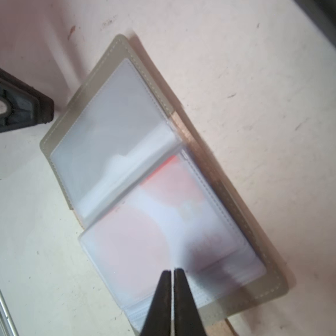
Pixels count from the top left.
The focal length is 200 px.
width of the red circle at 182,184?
Just about 24 mm.
